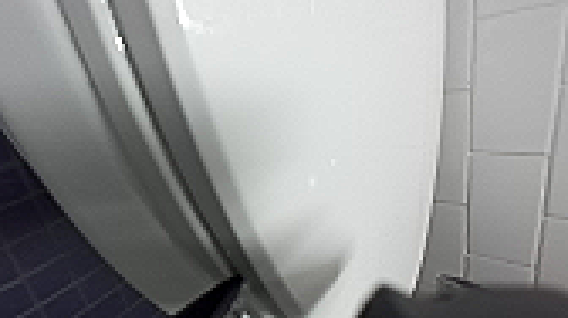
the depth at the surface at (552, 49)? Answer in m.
Approximately 0.326 meters.
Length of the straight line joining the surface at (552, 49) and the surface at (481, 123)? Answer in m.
It's about 0.101 meters.
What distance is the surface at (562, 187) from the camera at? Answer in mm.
Depth: 364 millimeters.
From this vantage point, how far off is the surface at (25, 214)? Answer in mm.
Roughly 424 millimeters from the viewpoint.
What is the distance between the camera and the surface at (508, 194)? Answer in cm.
39.8 centimeters from the camera.
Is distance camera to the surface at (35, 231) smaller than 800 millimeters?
yep
